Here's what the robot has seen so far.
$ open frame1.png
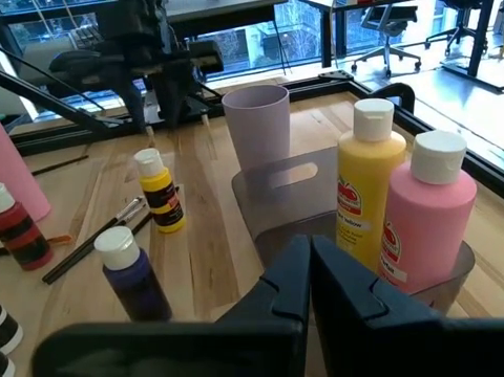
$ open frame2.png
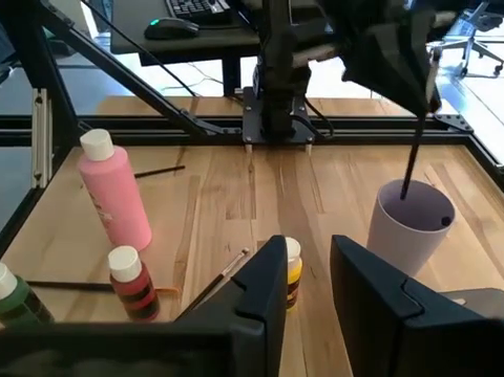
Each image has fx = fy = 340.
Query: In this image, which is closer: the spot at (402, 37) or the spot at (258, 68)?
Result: The spot at (402, 37).
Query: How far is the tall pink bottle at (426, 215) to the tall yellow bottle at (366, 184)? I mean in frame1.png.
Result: About 0.061 metres.
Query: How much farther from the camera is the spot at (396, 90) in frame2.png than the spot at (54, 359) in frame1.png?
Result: 0.222 metres.
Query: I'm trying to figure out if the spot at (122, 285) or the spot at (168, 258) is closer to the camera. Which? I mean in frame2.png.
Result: The spot at (122, 285).
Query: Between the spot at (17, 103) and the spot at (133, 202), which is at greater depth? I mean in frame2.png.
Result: The spot at (17, 103).
